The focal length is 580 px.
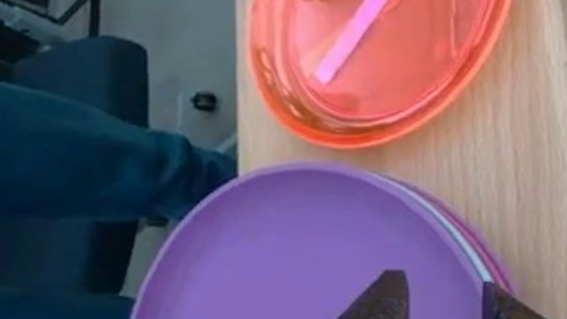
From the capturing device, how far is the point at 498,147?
239 mm

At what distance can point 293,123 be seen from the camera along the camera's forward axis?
1.010 feet

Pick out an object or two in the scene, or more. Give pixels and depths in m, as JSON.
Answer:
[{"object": "purple plate", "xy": [271, 314], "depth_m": 0.278}]

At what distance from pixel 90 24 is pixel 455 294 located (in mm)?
2073

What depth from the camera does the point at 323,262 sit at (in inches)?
10.24

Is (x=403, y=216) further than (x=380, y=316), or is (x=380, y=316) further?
(x=403, y=216)

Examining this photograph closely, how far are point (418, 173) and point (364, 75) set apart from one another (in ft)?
0.20

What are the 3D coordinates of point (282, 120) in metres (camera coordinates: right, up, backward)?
(0.001, 0.021, -0.313)

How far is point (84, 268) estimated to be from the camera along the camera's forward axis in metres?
0.91

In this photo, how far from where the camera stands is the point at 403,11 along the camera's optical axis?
0.29m

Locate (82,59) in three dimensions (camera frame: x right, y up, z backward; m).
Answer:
(-0.299, 0.150, -0.954)

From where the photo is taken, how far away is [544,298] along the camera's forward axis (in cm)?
21.5

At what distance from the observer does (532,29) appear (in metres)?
0.24

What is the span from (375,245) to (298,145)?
3.50 inches

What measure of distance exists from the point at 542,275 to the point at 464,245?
46 mm

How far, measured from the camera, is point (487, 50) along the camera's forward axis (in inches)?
9.33

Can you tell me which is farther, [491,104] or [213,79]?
[213,79]

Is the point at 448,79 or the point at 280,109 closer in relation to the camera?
the point at 448,79
